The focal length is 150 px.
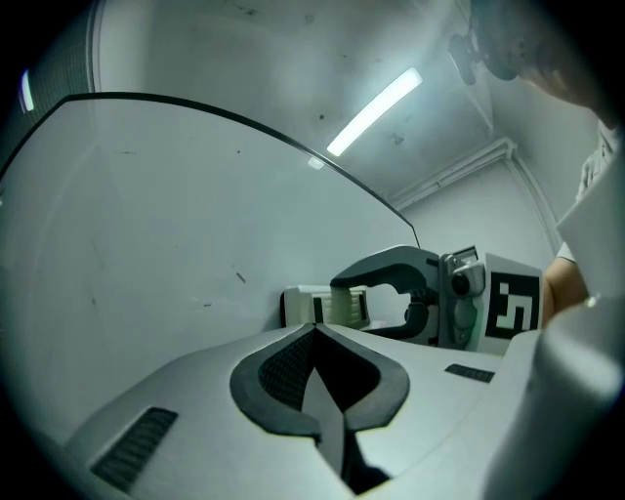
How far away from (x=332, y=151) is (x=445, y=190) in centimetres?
198.3

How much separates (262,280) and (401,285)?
0.166m

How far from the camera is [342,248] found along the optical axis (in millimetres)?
233

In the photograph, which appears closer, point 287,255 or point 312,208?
point 287,255

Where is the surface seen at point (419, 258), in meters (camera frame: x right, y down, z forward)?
(0.110, 0.009, 0.133)

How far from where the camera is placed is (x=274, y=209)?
0.176 metres

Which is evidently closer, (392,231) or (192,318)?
(192,318)

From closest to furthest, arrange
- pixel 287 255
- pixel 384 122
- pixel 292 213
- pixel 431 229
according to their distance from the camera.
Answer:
pixel 287 255, pixel 292 213, pixel 384 122, pixel 431 229

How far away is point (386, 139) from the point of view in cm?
141.7

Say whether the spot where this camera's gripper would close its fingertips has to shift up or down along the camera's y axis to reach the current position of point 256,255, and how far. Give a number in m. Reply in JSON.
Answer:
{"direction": "up", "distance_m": 0.048}

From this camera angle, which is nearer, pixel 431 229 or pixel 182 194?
pixel 182 194

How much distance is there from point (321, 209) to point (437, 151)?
236.1 centimetres

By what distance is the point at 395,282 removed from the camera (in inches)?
6.66

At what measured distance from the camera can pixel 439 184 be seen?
5.612 feet

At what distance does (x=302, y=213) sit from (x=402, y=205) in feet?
8.951

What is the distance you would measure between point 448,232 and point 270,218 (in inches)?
108.31

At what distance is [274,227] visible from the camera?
0.167 m

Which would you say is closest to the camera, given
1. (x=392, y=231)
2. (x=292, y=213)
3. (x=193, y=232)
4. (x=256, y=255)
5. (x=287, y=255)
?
(x=193, y=232)

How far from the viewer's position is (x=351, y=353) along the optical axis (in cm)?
6.7

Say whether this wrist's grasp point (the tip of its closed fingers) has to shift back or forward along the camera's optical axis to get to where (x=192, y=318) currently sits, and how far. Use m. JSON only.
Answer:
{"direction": "back", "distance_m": 0.021}

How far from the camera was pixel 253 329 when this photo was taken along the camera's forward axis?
0.115 metres

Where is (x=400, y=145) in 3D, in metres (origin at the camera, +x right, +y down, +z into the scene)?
(1.093, -1.314, 1.450)

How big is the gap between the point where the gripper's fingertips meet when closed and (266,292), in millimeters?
60

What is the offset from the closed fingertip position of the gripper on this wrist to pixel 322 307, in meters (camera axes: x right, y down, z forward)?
(0.001, -0.001, 0.018)

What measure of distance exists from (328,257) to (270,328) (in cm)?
12.0

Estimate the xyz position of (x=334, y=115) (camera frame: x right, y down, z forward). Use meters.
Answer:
(0.284, -1.804, 1.560)

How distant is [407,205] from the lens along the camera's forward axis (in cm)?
236.0
